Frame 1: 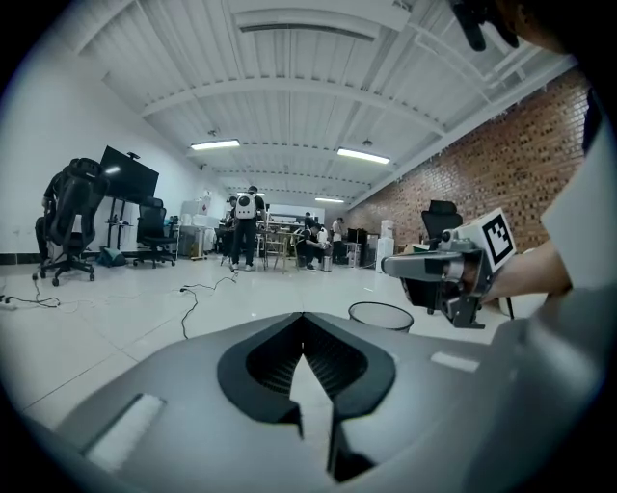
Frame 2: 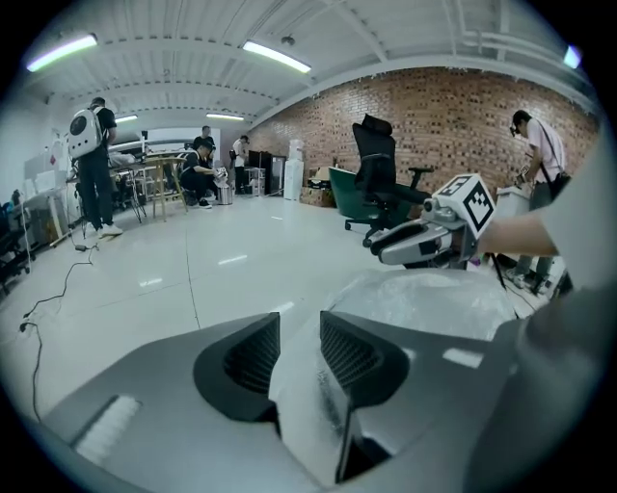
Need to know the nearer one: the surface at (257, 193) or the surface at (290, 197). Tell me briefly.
The surface at (290, 197) is closer to the camera.
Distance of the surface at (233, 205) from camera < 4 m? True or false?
True
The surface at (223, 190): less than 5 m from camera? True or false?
True
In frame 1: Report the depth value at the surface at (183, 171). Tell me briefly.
3.05 m, roughly.
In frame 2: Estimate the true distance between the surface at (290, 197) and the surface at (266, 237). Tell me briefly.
They're about 2.18 m apart.
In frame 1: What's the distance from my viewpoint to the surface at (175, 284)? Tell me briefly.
I'd say 1.18 m.
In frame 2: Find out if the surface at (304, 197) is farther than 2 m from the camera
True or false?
True
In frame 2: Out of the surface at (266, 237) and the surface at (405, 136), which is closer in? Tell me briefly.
Going with the surface at (266, 237).
